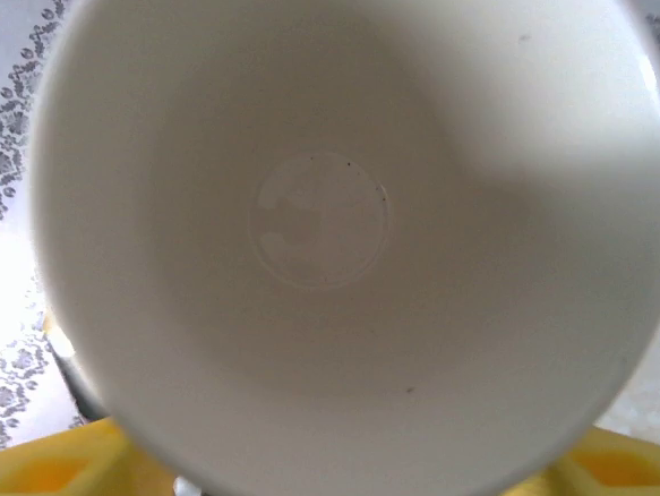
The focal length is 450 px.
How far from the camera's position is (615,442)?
7.1cm

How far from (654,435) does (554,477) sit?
1.478 ft

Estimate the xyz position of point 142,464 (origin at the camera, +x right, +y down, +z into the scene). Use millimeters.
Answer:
(-32, 37, 75)

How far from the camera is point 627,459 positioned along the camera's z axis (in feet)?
0.228

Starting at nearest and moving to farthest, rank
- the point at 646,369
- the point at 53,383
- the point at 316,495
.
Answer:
the point at 316,495 → the point at 646,369 → the point at 53,383

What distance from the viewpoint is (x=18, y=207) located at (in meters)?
0.605

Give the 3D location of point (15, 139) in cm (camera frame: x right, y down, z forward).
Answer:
(-42.6, -14.6, 59.8)

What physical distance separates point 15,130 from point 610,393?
2.407 feet

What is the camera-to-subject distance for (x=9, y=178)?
0.600m

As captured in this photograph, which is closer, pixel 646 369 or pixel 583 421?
pixel 583 421

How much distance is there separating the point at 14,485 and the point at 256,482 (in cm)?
4.1

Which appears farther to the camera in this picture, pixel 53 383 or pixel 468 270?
pixel 53 383

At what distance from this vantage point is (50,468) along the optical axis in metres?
0.070

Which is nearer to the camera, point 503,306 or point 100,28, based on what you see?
point 100,28

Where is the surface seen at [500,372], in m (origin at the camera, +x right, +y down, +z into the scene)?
(0.026, 0.019, 0.067)

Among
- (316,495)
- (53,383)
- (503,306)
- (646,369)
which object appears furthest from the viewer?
(53,383)

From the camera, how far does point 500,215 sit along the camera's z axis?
0.291ft

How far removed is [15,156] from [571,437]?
2.387ft

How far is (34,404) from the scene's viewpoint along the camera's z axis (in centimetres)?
62.8

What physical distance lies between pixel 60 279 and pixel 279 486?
3.7 centimetres

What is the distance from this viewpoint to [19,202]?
0.605 m

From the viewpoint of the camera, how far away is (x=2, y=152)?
595mm
